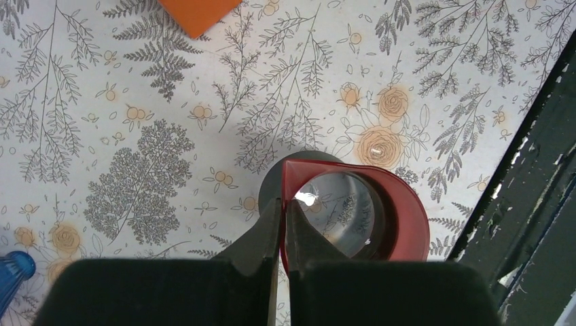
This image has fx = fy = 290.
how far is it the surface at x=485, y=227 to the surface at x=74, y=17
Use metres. about 0.415 m
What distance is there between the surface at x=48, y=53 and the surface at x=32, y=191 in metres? about 0.127 m
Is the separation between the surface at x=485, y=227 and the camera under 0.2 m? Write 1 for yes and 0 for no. 0
